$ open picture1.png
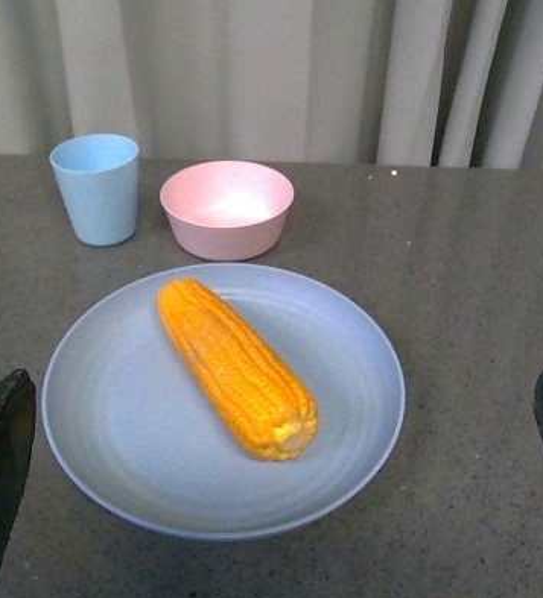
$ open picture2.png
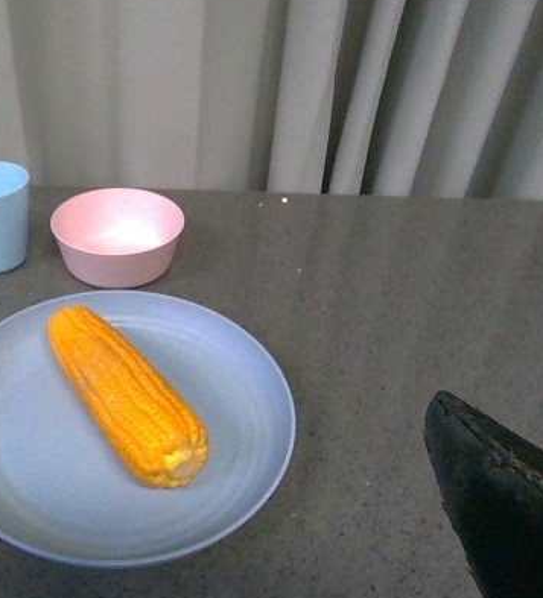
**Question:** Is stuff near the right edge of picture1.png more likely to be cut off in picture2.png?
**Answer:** no

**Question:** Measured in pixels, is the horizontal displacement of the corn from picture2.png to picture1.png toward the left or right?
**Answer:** right

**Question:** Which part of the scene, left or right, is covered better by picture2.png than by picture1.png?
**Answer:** right

